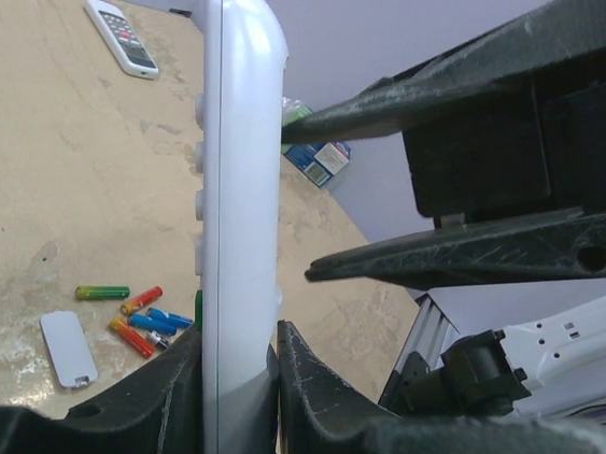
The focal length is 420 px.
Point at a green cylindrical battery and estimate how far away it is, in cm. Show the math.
Location: (85, 291)
Opposite edges: (75, 293), (129, 293)
Size in the image = 129 - 75 = 54 px
Real size ≈ 4.4 cm
Distance from the camera = focal length × real size / size in the image = 420 × 4.4 / 54 = 34.2 cm
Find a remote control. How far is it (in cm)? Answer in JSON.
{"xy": [130, 54], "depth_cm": 55.8}
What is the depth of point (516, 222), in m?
0.129
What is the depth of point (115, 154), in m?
0.458
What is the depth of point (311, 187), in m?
0.740
